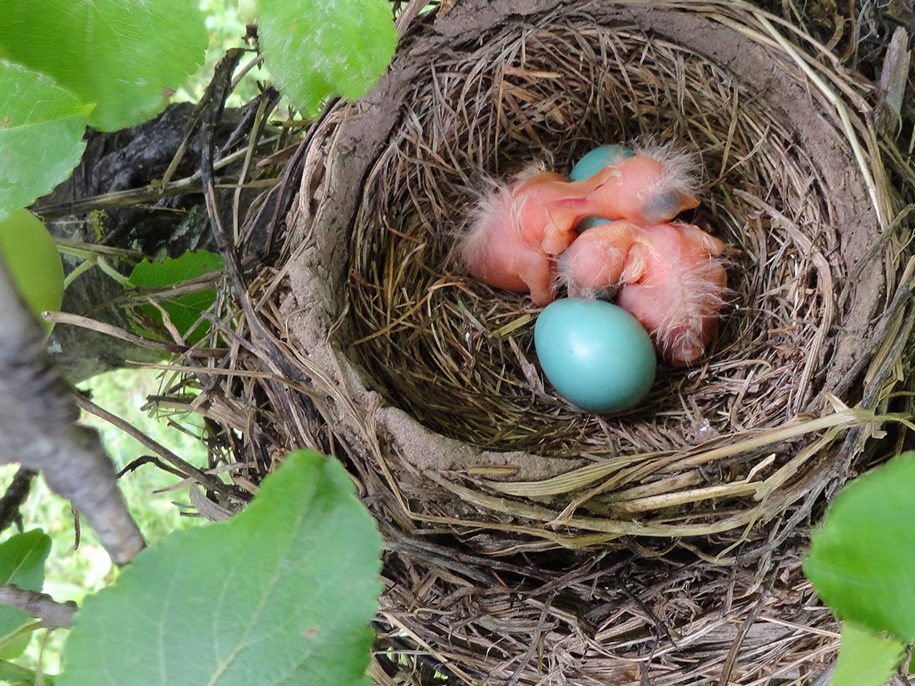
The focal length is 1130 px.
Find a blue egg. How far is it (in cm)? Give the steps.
Position in the image: (595, 354)
Edges: (541, 314), (647, 392)
Size in pixels = √((647 - 541)² + (392 - 314)²) = 132 px
Actual size ≈ 2.8 cm
Distance from the camera = focal length · actual size / size in pixels = 1130 · 2.8 / 132 = 24.0 cm
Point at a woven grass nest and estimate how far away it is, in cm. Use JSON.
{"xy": [724, 434], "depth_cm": 19.7}
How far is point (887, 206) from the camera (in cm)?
19.2
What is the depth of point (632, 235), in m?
0.261
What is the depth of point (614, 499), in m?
0.185
